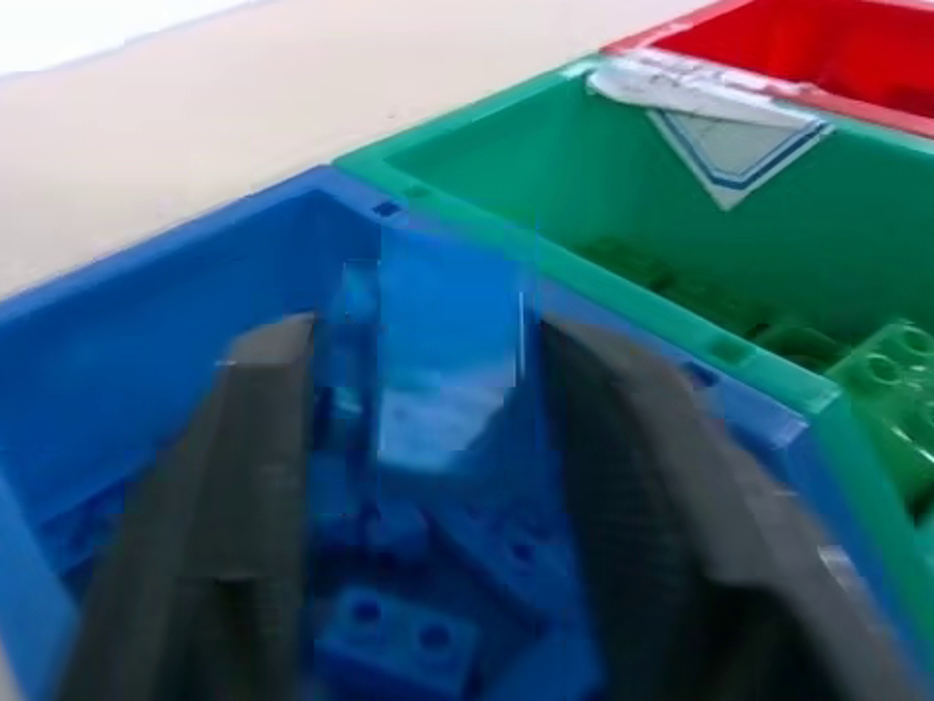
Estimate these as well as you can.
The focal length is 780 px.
- What's the grasp width for the blue block at <401, 652>? (in cm) Roughly is fine.
- 2 cm.
- Please report the distance between the lens and the blue block at <401, 652>. (in cm) Roughly is fine.
- 17 cm.
- Tell me how long the blue block at <401, 652> is, end to end. (in cm) Roughly is fine.
- 3 cm.
